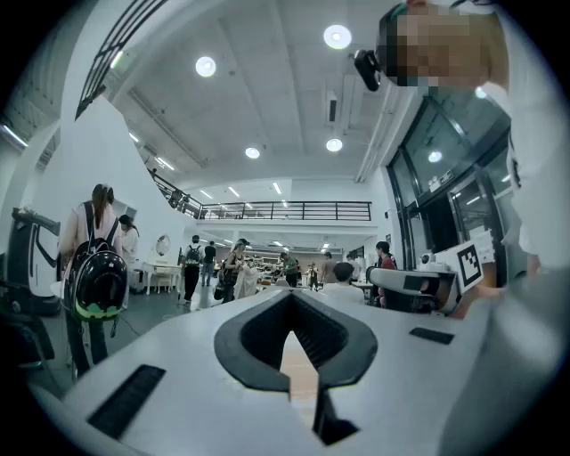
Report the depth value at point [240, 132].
466.6 centimeters.
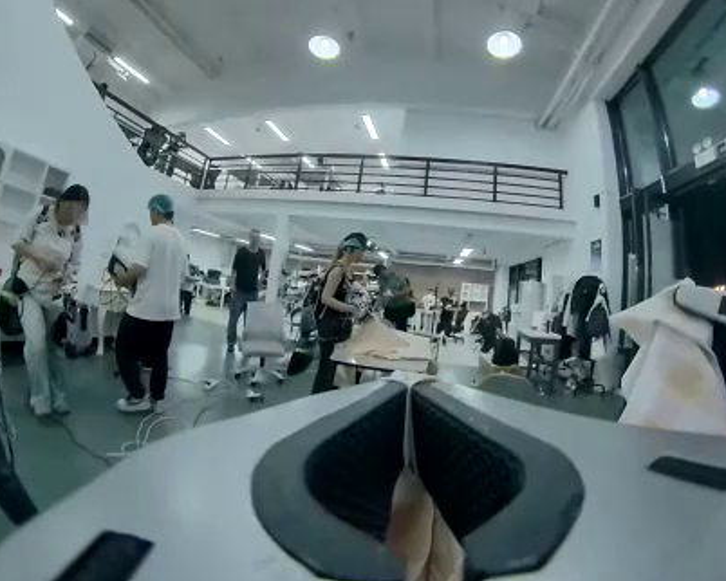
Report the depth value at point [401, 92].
449.4 centimeters.
